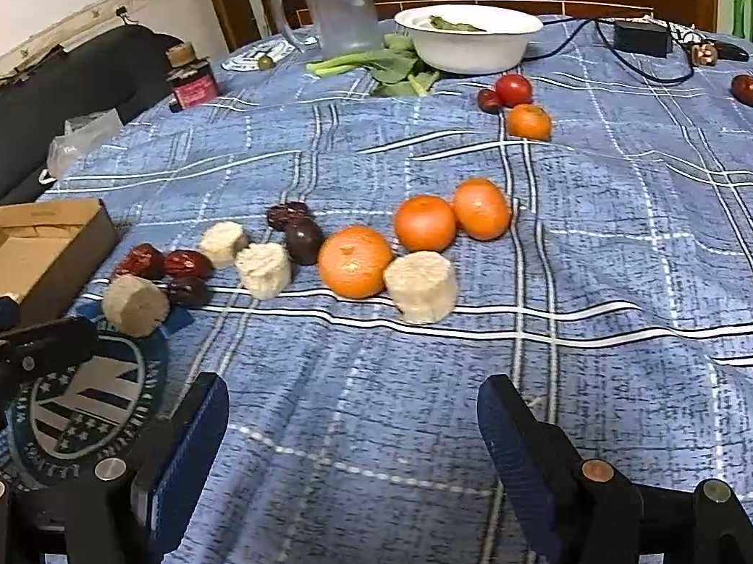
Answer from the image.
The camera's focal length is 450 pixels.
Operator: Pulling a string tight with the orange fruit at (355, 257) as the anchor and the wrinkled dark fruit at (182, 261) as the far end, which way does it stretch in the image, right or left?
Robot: left
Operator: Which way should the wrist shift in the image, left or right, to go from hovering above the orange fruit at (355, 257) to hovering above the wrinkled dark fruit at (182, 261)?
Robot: left
